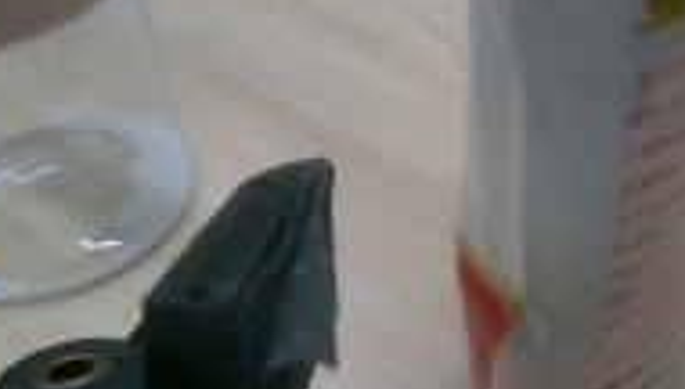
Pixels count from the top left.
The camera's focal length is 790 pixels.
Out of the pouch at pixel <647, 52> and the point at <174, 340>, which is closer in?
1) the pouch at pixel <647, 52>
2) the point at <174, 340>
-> 2
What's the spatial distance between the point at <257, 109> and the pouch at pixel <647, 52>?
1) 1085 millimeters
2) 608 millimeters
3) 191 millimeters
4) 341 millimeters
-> 3
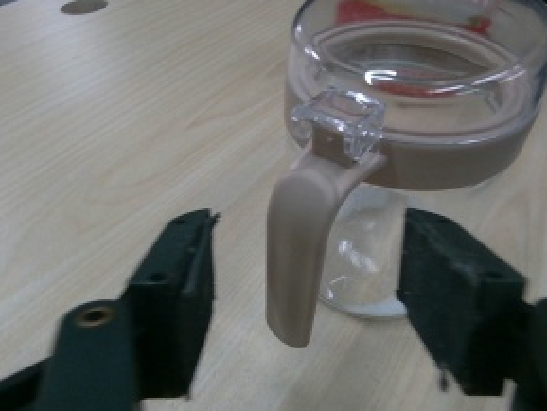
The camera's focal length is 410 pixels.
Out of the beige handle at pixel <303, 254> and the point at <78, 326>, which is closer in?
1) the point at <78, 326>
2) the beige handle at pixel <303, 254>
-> 1
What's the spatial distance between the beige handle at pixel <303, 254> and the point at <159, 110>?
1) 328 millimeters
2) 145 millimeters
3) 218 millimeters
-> 3
